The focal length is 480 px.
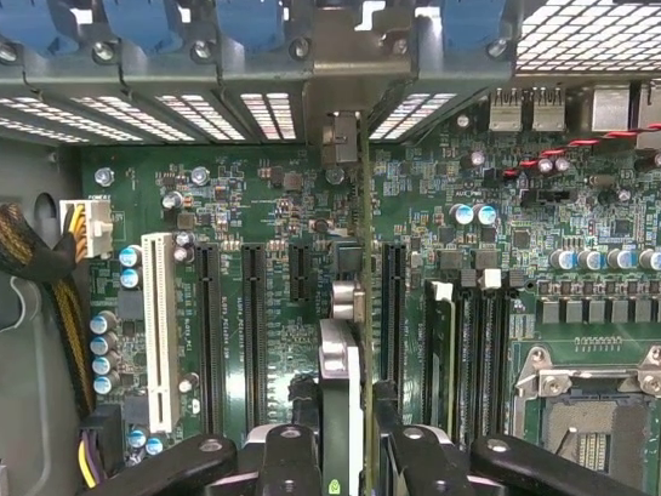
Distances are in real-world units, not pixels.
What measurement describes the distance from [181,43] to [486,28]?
0.194 ft

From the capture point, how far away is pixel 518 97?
0.626ft

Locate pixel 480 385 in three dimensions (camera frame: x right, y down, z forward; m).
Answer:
(0.068, 0.062, 0.218)

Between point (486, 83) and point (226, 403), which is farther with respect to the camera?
point (226, 403)

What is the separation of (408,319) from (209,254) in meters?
0.093

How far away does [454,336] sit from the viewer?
0.215 metres

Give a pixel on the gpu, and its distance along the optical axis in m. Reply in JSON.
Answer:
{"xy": [341, 372], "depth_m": 0.134}

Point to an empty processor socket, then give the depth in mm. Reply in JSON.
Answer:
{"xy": [591, 409], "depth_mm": 221}

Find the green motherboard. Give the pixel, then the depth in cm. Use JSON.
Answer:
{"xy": [234, 191], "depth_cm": 20.8}

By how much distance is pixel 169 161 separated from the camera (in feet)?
0.674

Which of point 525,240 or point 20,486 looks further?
point 525,240

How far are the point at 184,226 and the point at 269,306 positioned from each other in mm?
51

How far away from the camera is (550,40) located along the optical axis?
14.1cm

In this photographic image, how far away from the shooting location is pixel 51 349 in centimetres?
19.1

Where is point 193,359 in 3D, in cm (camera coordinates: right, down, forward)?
(-6.2, 5.0, 21.3)

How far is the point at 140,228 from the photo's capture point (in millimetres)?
207

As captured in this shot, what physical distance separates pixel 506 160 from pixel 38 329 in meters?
0.207

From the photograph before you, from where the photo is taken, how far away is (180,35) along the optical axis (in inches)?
3.62

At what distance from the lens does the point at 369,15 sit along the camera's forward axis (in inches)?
3.81

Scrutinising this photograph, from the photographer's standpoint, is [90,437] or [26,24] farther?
[90,437]
